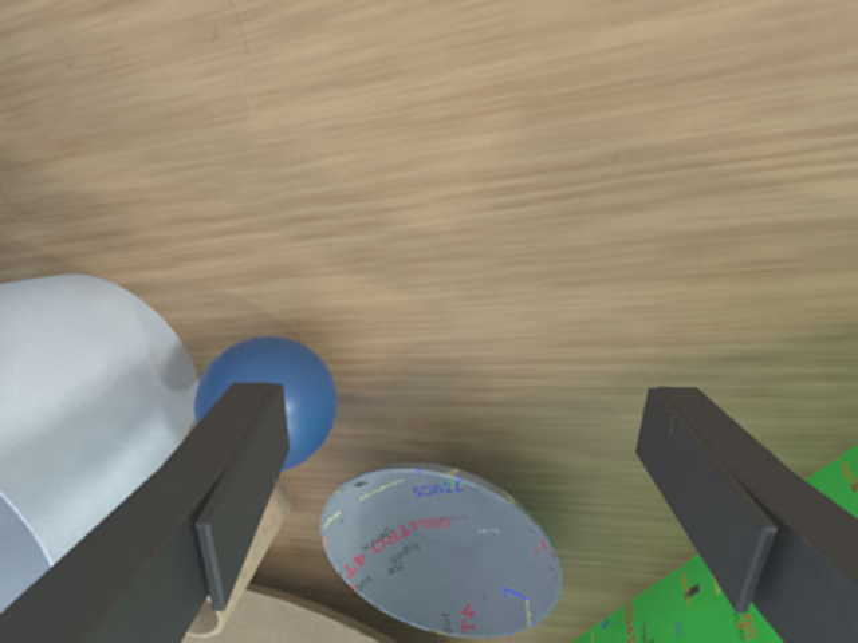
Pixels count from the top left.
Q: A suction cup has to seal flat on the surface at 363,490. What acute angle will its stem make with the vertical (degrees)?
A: 42
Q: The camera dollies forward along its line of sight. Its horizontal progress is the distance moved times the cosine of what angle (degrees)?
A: 58
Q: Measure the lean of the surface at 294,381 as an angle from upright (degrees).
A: 15
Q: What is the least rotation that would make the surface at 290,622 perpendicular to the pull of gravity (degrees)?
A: 0
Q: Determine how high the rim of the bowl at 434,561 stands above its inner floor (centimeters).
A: 2.1
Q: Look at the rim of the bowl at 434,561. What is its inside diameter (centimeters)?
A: 8.2
